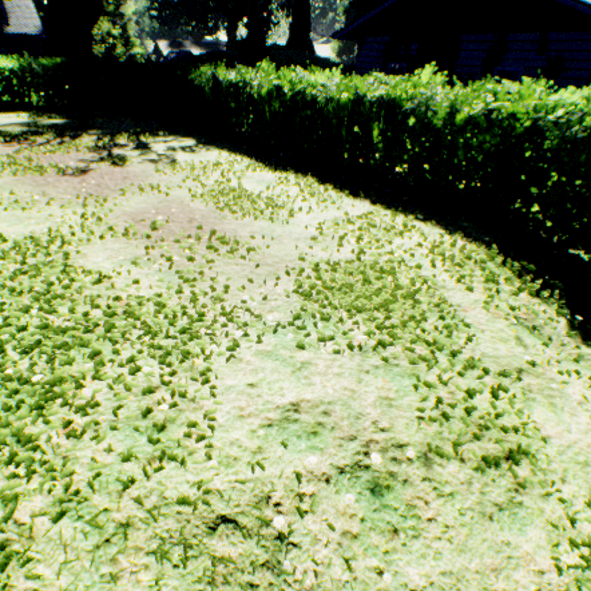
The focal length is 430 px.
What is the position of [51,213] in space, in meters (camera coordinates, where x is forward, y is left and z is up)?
(8.87, 5.06, 1.66)

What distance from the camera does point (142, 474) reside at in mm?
3080

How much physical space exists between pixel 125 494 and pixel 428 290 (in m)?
4.57

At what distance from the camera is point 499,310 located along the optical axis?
589cm

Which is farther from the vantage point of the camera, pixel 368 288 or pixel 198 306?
pixel 368 288

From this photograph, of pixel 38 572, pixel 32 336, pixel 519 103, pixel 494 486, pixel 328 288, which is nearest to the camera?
pixel 38 572

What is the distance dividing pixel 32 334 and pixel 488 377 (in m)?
5.06

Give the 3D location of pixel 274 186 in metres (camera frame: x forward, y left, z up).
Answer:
(10.63, 0.52, 2.58)

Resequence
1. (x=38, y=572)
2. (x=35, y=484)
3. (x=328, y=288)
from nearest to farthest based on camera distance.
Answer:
1. (x=38, y=572)
2. (x=35, y=484)
3. (x=328, y=288)

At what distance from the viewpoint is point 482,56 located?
16253 millimetres

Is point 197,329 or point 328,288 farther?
point 328,288

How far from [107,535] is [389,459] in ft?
7.58

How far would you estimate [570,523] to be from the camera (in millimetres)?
3807

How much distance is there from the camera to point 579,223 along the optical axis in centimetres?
782

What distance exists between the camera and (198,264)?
645 cm

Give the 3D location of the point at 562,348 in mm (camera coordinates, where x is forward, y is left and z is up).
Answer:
(6159, -3770, -775)

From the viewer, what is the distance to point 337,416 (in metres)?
3.88

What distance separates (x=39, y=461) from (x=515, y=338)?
552 centimetres

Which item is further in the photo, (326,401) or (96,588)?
(326,401)

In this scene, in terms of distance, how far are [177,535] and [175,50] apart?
295 feet

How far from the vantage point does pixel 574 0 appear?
13.3m

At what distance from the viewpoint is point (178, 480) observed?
3087 mm

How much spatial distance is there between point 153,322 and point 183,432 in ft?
6.11
